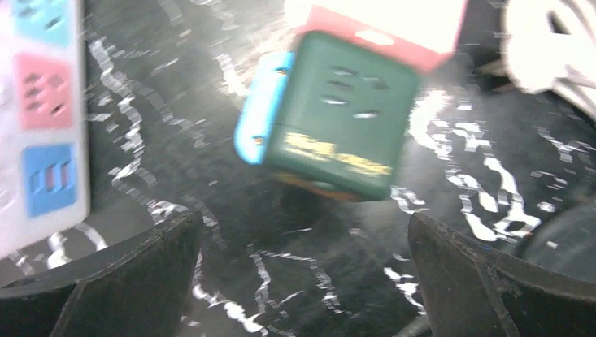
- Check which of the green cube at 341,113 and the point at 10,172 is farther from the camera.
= point at 10,172
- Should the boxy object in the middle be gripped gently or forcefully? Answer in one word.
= Gently
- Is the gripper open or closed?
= The gripper is open, with a wide gap between its two fingers.
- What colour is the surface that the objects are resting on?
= Black or dark grey with white veins
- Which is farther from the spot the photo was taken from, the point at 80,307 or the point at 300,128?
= point at 300,128
